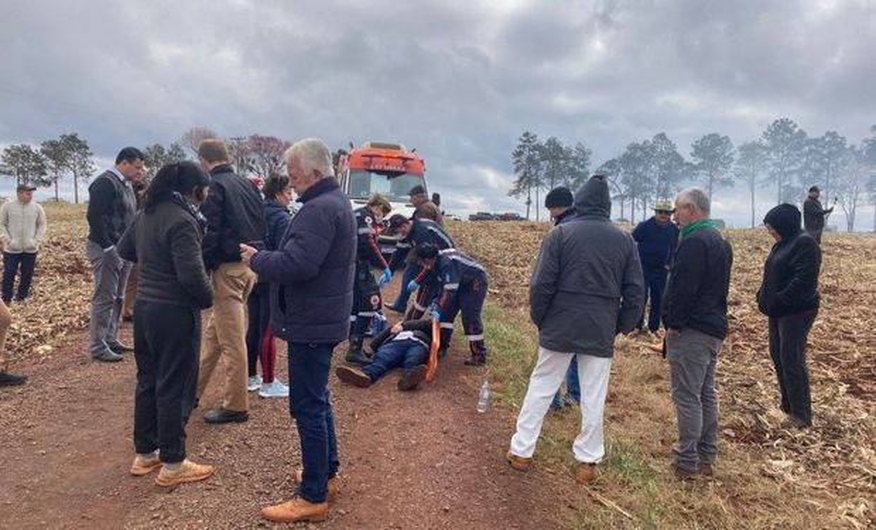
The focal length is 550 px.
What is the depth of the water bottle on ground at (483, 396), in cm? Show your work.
Endpoints: (486, 380), (481, 413)
Real size ~ 35.0 cm
Size in pixels = sqrt((486 - 481)**2 + (413 - 380)**2) = 33 px
Depth = focal length * real size / size in pixels = 550 * 35.0 / 33 = 583.3 cm
